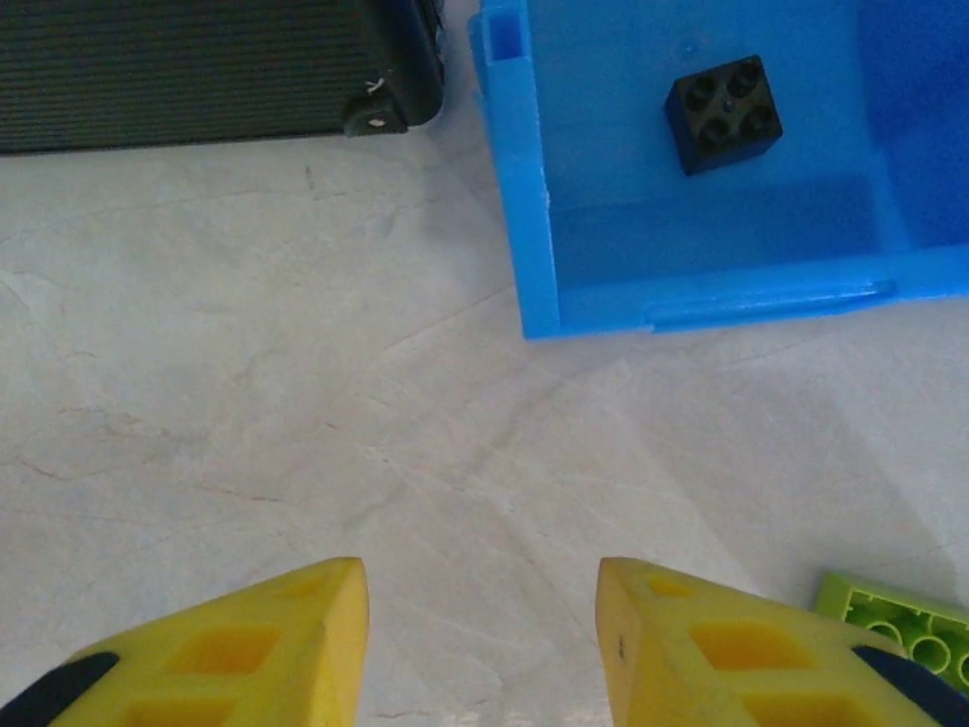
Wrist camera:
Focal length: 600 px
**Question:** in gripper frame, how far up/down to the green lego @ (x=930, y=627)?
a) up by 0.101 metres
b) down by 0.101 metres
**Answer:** b) down by 0.101 metres

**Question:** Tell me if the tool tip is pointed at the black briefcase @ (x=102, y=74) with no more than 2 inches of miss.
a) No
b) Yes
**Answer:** a) No

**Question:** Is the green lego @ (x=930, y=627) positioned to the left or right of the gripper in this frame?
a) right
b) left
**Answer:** a) right

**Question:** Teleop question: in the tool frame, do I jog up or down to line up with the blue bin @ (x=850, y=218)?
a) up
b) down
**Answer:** a) up

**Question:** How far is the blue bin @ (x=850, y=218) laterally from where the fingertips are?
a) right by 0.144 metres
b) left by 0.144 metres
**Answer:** a) right by 0.144 metres

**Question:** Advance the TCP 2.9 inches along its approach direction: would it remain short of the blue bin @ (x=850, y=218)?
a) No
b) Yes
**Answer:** b) Yes

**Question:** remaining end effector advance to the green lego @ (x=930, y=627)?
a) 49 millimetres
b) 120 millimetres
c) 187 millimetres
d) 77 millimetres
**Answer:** d) 77 millimetres

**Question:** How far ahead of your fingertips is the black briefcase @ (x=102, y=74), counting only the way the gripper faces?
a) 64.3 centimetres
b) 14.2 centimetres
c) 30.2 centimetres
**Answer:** b) 14.2 centimetres

